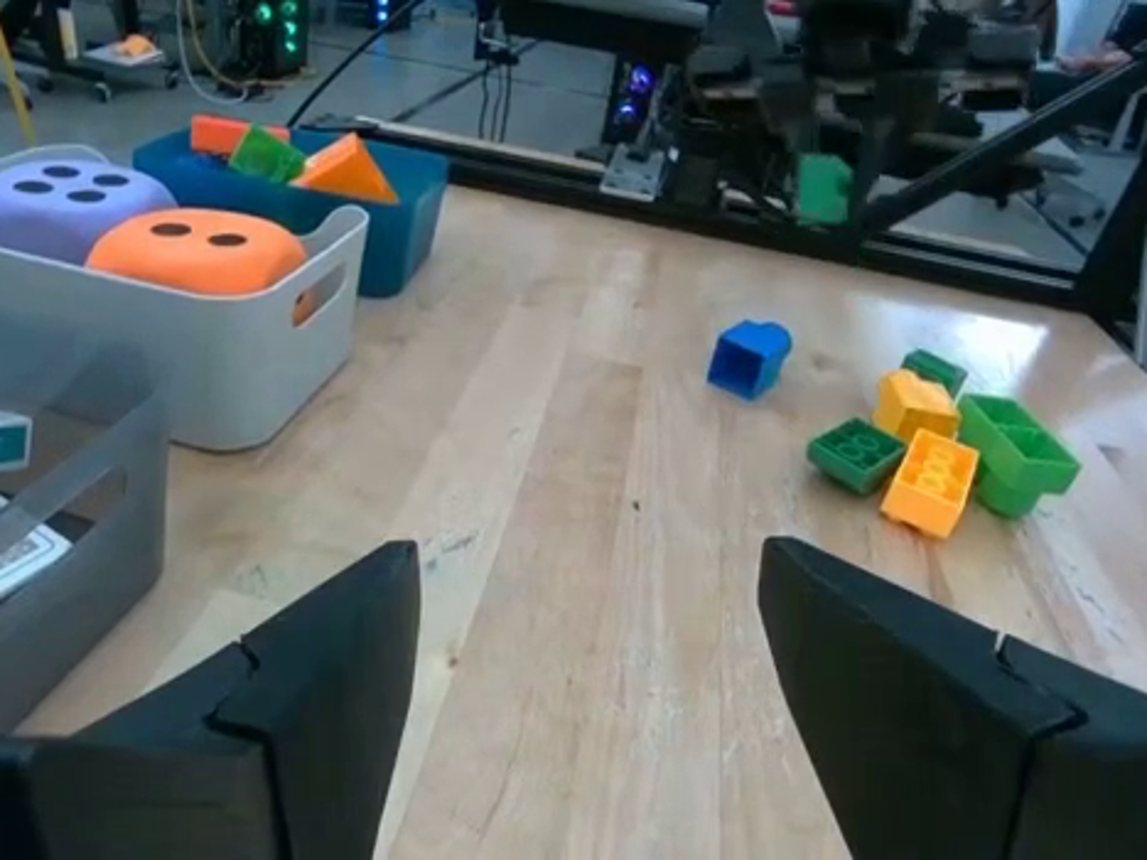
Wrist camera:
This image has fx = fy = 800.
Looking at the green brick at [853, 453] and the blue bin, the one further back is the blue bin.
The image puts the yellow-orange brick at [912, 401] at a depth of 17 inches.
